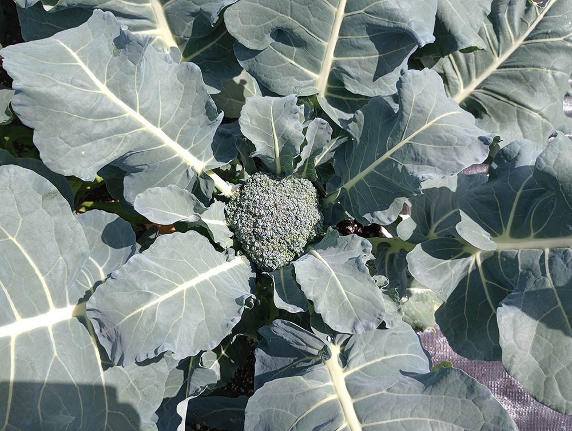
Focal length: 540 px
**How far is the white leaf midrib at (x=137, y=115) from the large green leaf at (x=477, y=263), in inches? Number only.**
16.4

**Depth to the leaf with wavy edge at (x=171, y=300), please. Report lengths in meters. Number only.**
0.523

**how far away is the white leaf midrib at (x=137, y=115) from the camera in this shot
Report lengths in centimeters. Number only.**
55.4

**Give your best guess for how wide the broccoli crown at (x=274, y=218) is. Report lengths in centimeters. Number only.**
10.1

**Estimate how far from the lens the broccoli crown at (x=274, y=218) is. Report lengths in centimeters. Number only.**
61.4

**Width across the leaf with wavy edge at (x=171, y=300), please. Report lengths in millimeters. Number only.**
113

